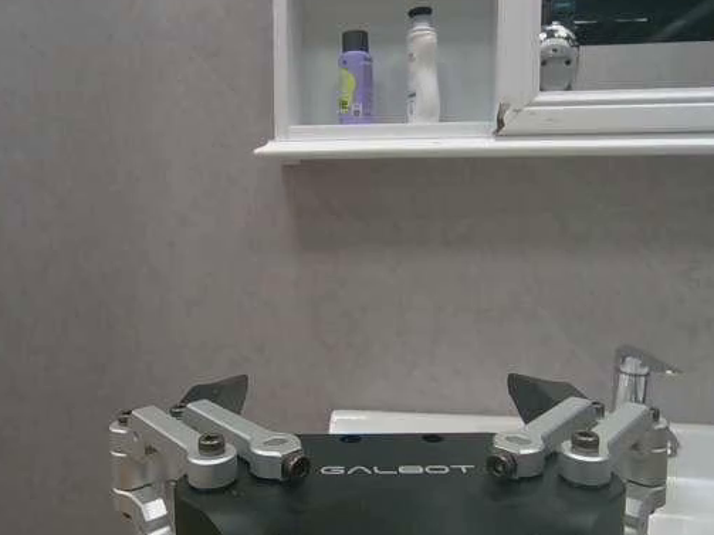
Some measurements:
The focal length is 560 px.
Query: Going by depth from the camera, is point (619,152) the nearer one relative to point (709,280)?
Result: yes
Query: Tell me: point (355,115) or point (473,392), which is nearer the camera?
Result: point (355,115)
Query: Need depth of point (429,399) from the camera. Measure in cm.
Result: 82.3
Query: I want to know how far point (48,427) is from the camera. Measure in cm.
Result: 91.6
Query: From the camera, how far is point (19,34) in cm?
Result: 84.5
